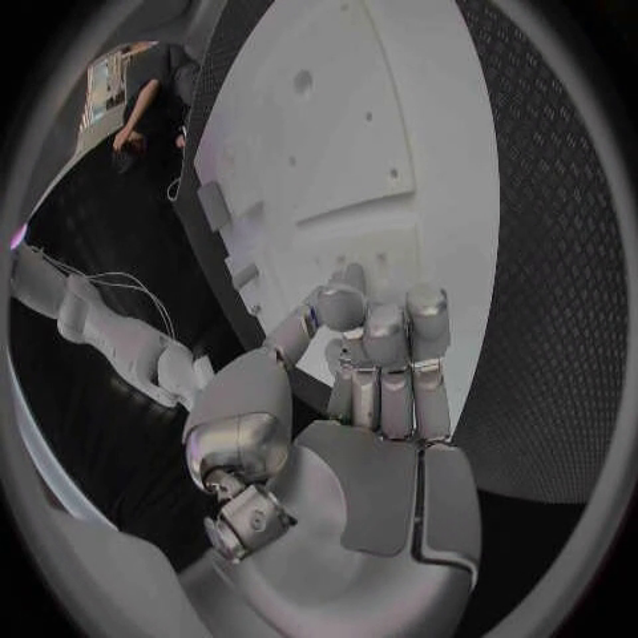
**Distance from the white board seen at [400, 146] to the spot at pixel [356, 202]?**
4.2 centimeters

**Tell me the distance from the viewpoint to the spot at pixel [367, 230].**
11.7 centimeters

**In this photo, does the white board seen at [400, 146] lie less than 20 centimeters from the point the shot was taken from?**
yes

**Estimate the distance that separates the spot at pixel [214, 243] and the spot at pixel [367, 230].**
36.2 centimeters

